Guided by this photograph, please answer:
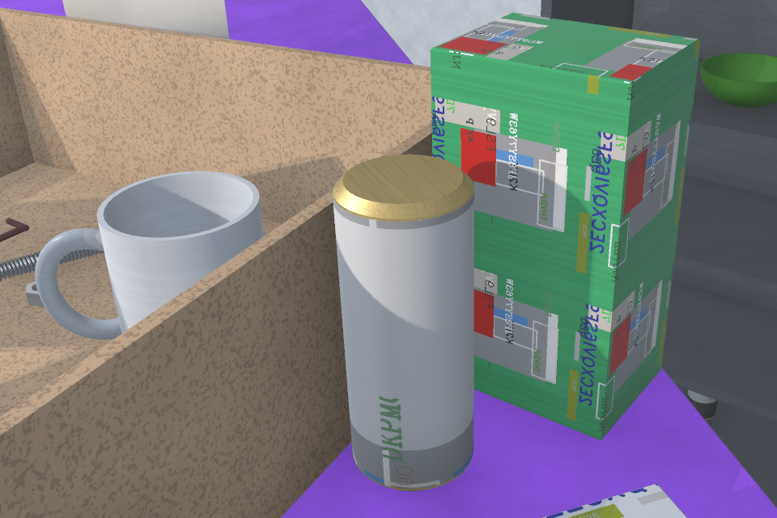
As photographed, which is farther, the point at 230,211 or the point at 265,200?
the point at 265,200

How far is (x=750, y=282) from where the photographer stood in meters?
1.348

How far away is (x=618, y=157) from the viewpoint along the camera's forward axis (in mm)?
355

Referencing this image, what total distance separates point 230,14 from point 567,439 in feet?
2.711

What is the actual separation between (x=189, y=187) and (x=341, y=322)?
0.132 meters

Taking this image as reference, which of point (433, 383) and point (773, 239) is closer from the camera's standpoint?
point (433, 383)

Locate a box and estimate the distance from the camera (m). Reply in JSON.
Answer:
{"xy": [568, 204], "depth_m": 0.378}

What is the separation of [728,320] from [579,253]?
1.346 m

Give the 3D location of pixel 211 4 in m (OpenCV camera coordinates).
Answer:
(-0.126, -0.181, 0.671)

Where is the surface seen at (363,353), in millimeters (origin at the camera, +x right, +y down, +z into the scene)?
(-10, 37, 366)

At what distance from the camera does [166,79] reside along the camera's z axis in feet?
2.011

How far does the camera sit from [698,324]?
1.619 meters

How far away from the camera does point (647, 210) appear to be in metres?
0.387

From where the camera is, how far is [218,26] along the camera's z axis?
68.7 centimetres

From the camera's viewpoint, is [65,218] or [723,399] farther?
[723,399]

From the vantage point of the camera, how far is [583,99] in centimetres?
35.4

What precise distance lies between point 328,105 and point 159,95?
0.137 m

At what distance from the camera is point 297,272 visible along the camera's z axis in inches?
14.07
